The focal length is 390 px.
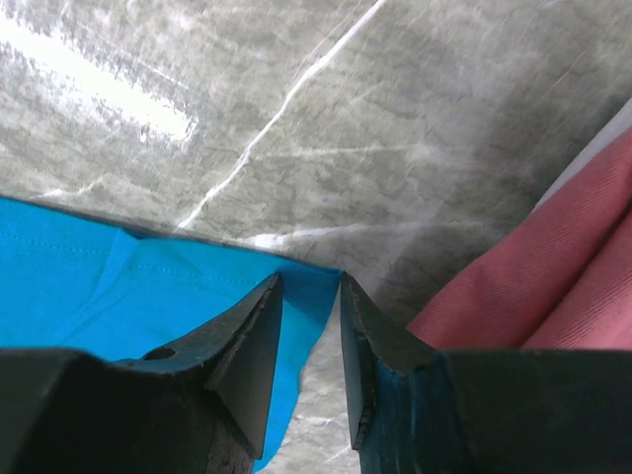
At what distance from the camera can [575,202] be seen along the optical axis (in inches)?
3.89

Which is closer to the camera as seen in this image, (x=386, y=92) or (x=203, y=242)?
(x=386, y=92)

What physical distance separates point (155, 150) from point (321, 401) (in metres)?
0.14

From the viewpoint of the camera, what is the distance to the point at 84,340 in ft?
0.57

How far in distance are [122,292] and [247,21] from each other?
115 millimetres

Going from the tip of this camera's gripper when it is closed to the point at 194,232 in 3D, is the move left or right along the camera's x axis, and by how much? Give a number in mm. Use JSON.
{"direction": "left", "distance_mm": 43}

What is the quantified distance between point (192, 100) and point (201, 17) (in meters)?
0.02

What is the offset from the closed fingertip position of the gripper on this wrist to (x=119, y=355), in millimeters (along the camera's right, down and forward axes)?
(-88, 37, 28)

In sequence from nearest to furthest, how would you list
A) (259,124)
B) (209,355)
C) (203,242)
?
1. (209,355)
2. (259,124)
3. (203,242)

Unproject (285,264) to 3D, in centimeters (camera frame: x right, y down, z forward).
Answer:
(-1.4, 1.1, 14.8)

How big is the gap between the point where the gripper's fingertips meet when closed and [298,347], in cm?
3.8

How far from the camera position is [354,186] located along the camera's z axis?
0.437 ft

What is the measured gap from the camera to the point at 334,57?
0.11 m

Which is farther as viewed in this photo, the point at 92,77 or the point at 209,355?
the point at 92,77

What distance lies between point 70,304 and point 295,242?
0.10m

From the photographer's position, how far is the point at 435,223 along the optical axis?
139 mm

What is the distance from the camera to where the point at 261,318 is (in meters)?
0.10

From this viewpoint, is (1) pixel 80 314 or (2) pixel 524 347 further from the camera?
(1) pixel 80 314

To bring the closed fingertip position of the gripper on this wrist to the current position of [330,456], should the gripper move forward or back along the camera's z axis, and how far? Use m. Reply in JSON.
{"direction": "forward", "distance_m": 0.063}

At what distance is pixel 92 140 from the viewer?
0.422 ft

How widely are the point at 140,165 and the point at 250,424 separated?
9.3cm

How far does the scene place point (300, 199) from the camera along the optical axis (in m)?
0.14

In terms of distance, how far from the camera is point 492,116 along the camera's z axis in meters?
0.12

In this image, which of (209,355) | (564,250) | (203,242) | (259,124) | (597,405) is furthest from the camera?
(203,242)

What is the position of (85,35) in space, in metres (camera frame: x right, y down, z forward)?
(-0.070, -0.059, 0.113)

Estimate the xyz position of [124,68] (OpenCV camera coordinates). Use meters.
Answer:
(-0.060, -0.051, 0.117)

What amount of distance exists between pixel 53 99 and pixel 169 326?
0.314 ft
